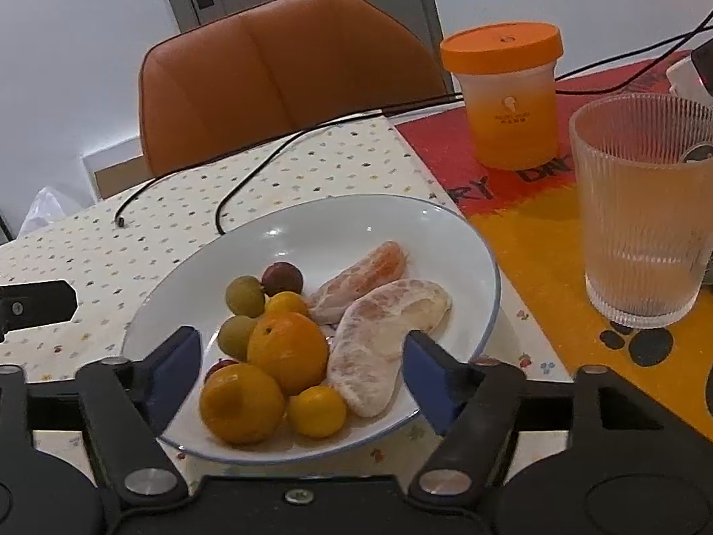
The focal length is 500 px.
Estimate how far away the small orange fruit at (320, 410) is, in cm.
21.9
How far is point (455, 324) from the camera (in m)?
0.240
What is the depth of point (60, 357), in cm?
33.7
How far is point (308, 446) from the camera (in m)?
0.203
